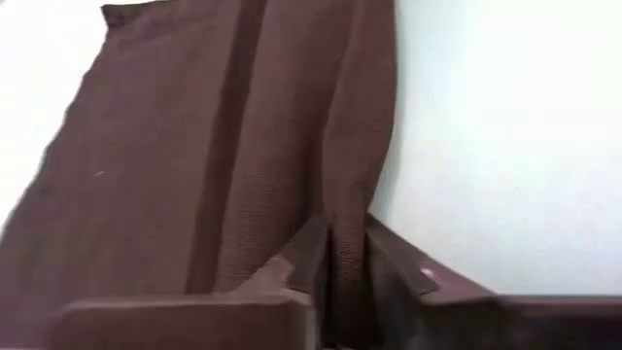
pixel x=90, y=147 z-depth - 165 millimeters
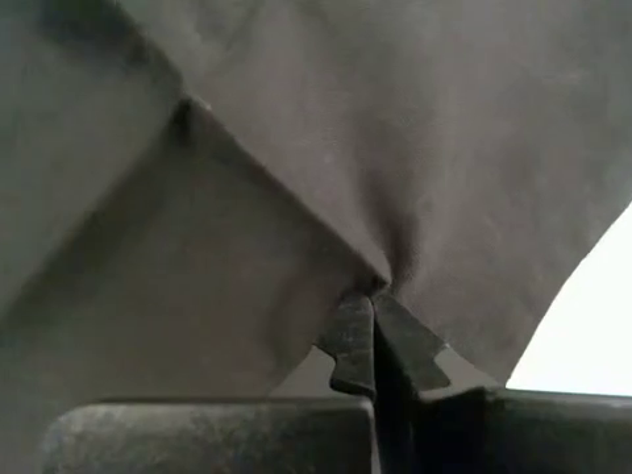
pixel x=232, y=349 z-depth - 118 millimeters
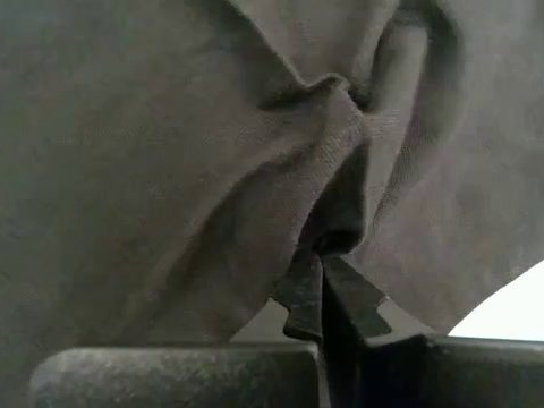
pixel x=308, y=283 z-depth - 83 millimeters
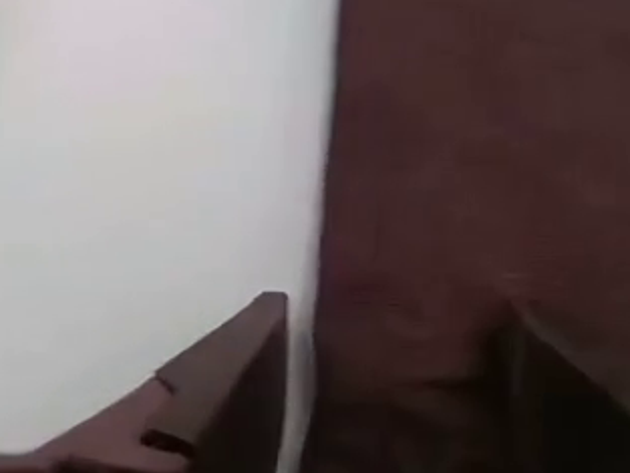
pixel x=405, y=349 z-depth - 103 millimeters
